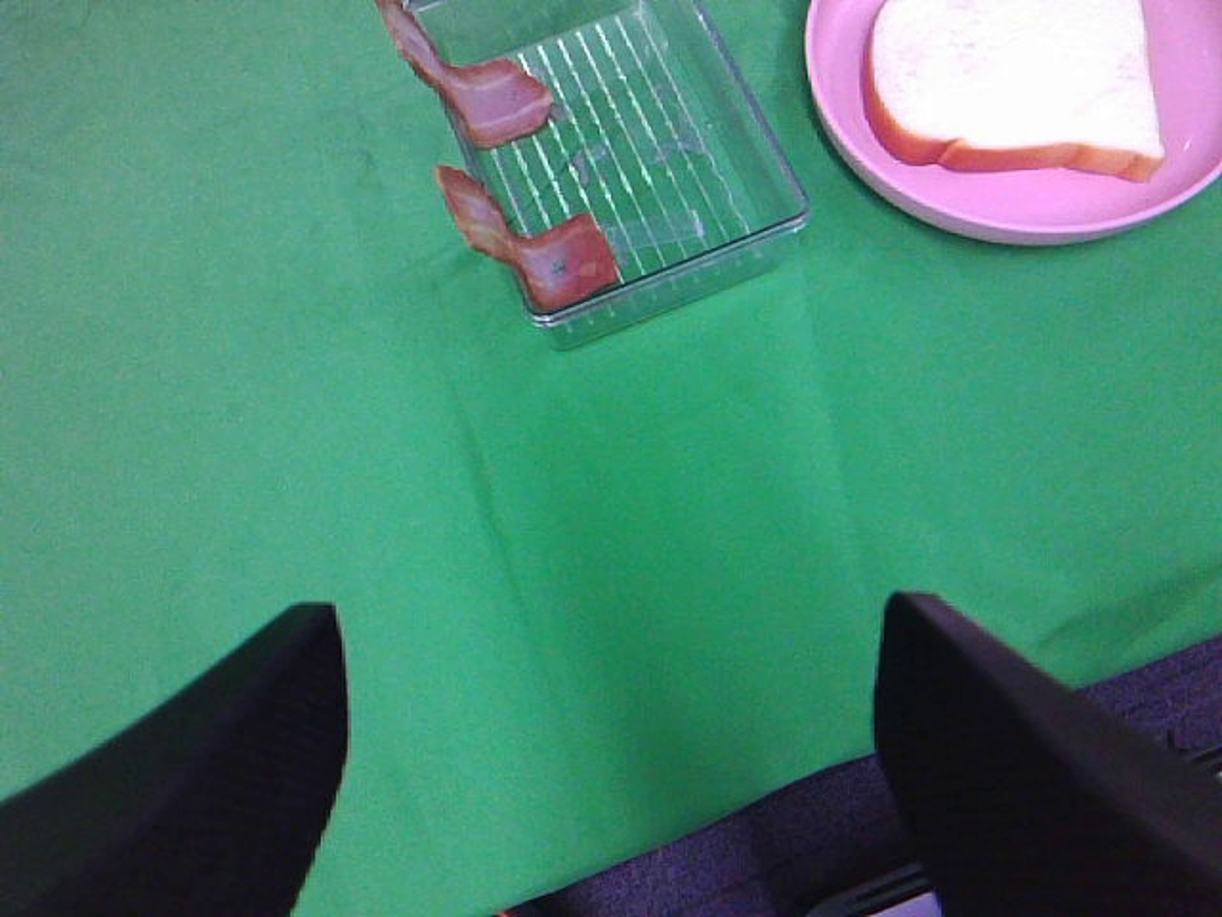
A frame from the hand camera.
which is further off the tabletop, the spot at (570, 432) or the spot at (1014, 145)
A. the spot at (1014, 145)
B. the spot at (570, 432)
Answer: A.
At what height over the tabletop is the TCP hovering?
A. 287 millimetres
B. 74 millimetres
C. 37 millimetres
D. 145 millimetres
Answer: A.
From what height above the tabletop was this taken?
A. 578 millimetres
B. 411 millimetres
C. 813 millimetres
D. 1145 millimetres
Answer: B.
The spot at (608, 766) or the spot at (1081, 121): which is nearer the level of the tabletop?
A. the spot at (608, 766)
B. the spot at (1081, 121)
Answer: A.
